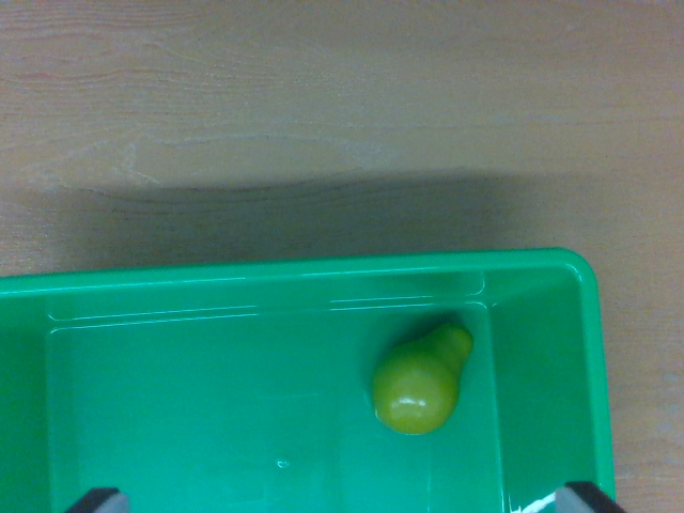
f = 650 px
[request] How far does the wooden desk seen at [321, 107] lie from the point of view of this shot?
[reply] 525 millimetres
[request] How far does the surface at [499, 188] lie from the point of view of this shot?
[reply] 534 millimetres
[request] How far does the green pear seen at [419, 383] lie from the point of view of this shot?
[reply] 457 millimetres
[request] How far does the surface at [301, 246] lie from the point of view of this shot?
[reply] 520 millimetres
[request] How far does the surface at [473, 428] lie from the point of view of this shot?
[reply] 521 millimetres
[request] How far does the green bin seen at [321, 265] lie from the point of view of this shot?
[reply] 389 millimetres
